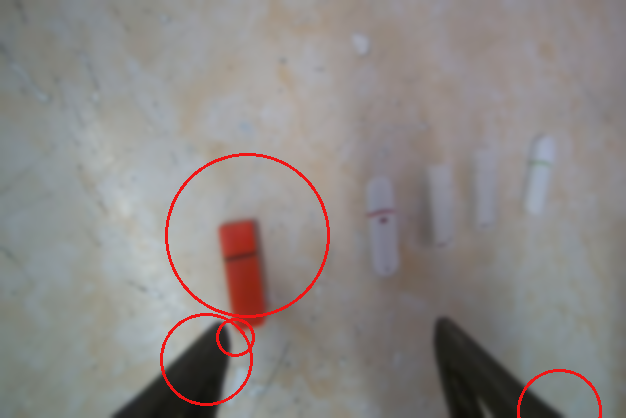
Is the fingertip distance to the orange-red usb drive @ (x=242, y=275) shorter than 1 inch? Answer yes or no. no
